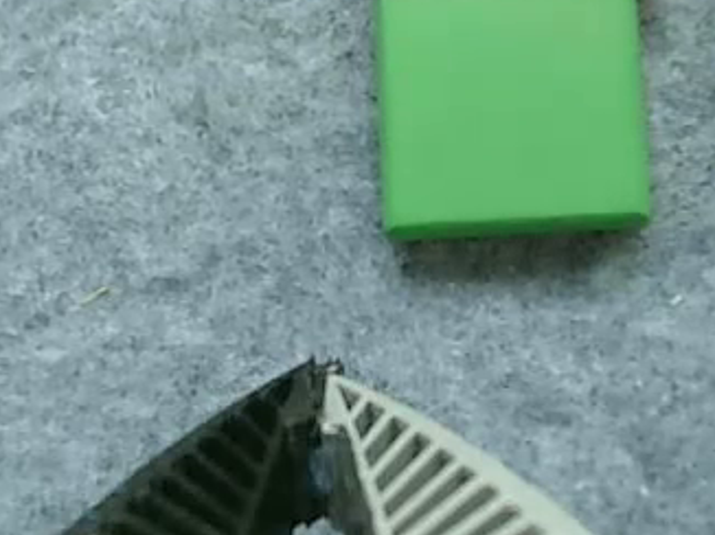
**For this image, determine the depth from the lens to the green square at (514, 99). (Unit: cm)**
around 12.9 cm

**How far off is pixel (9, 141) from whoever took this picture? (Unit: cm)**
around 15.2 cm

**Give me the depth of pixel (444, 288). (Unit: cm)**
around 13.8 cm

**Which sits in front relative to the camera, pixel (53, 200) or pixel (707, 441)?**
pixel (707, 441)

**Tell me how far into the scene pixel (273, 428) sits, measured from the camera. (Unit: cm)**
around 11.6 cm

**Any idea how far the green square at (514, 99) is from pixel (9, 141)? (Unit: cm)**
around 7.7 cm

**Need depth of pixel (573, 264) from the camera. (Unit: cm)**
around 13.6 cm

